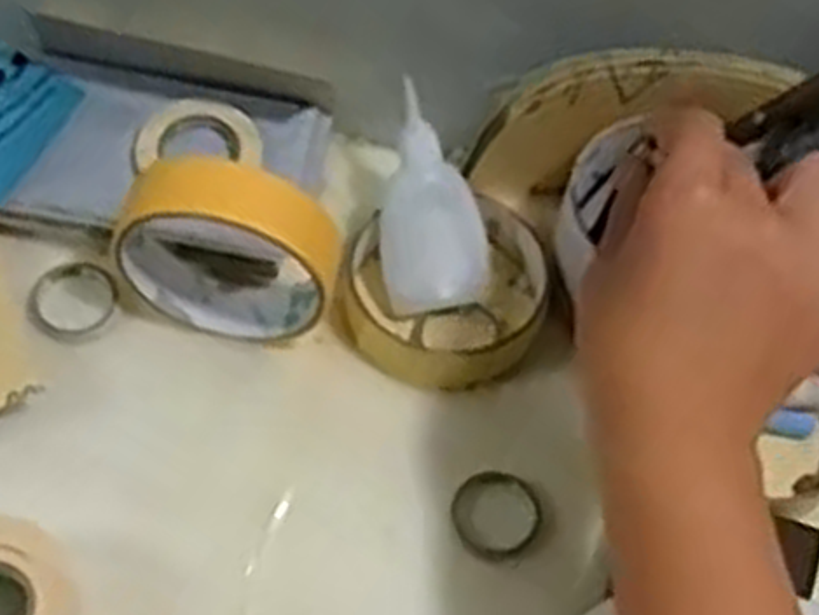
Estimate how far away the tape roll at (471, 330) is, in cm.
55.7
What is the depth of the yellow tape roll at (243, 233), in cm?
52.8
